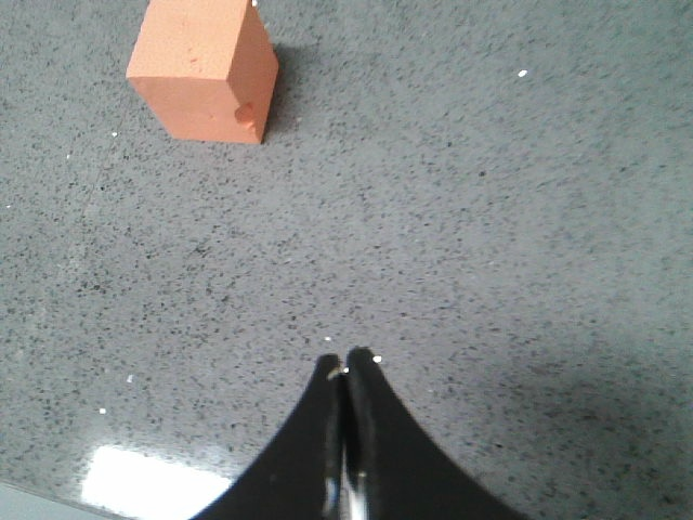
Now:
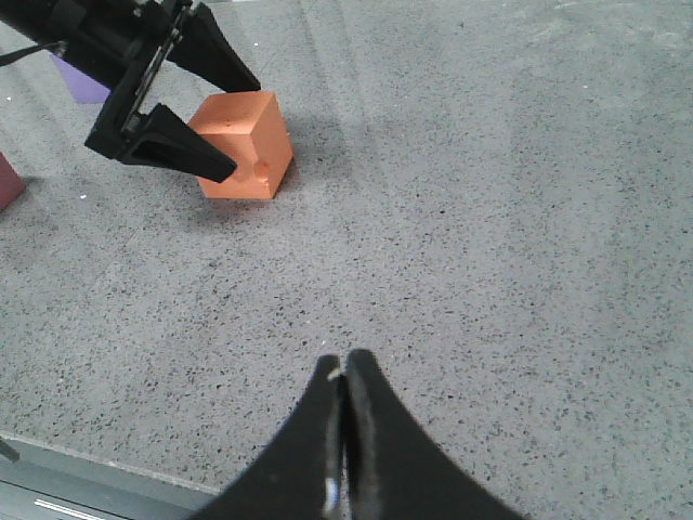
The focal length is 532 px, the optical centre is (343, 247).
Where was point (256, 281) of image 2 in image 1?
[257, 276]
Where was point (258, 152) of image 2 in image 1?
[238, 95]
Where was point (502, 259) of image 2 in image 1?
[558, 252]
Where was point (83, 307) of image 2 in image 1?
[52, 309]
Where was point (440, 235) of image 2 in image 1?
[480, 212]
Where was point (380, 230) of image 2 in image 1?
[405, 201]
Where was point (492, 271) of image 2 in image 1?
[544, 268]
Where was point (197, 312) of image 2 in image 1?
[192, 321]
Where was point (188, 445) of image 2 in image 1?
hidden
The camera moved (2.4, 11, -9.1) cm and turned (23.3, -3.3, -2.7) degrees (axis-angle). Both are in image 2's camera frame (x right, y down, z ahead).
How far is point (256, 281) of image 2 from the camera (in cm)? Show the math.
Match in image 1: (257, 276)
Lens distortion: small
With the camera's turn undone = (257, 276) rotated by (-23.3, 3.3, 2.7) degrees = (274, 506)
Disparity in y = 506 − 281 = 225 px
Pixels from centre = 506 − 247 = 259 px
Depth = (focal length × move down − pixels from centre × move ahead) / disparity = (532 × 11 − 259 × (-9.1)) / 225 = (5852 − (-2356.9)) / 225 = 8208.9 / 225 = 36.5 cm
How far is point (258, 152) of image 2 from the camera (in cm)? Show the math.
Match in image 1: (238, 95)
Lens distortion: small
With the camera's turn undone = (238, 95) rotated by (-23.3, 3.3, 2.7) degrees = (275, 312)
Disparity in y = 312 − 152 = 160 px
Pixels from centre = 312 − 247 = 65 px
Depth = (focal length × move down − pixels from centre × move ahead) / disparity = (532 × 11 − 65 × (-9.1)) / 160 = (5852 − (-591.5)) / 160 = 6443.5 / 160 = 40.3 cm
